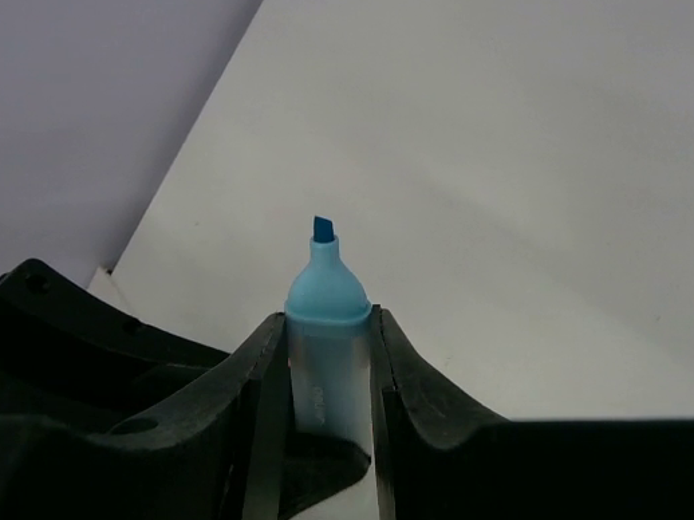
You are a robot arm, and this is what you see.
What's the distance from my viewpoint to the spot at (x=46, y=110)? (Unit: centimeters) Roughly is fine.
54
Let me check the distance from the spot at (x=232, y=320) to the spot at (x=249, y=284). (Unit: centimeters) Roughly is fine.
4
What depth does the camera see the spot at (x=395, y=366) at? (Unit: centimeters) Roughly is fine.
10
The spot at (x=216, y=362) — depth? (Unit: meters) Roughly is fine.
0.17
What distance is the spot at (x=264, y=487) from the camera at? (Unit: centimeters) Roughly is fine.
10
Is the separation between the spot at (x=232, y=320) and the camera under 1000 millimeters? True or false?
true
